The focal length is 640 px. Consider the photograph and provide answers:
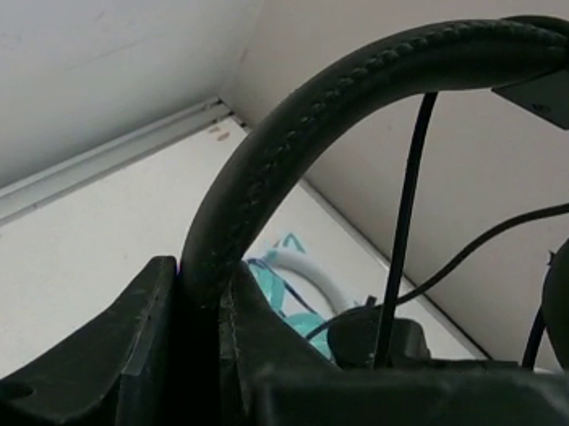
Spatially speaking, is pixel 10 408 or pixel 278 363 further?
pixel 278 363

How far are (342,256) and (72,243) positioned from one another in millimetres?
400

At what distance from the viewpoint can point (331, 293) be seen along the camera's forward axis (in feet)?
2.904

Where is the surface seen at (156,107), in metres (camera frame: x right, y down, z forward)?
(-0.201, -0.165, 0.978)

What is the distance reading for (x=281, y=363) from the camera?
3.34 inches

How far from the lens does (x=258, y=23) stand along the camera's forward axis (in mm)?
1028

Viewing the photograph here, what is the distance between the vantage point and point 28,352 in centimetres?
66.4

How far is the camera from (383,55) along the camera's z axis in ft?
0.440

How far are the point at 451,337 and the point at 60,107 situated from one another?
64.8 cm

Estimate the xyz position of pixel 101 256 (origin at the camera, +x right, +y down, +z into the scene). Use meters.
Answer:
(-0.230, 0.055, 0.778)

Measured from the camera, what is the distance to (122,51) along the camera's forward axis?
0.805 m

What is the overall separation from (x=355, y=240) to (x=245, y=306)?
2.938ft

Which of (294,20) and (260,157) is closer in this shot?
(260,157)

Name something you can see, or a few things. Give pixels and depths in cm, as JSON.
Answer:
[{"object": "headband", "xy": [347, 88], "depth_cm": 13.1}]

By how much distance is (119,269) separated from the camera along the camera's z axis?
0.777 metres

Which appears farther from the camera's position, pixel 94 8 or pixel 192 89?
pixel 192 89

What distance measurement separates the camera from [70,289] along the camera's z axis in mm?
732

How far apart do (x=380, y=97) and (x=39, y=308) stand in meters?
0.654
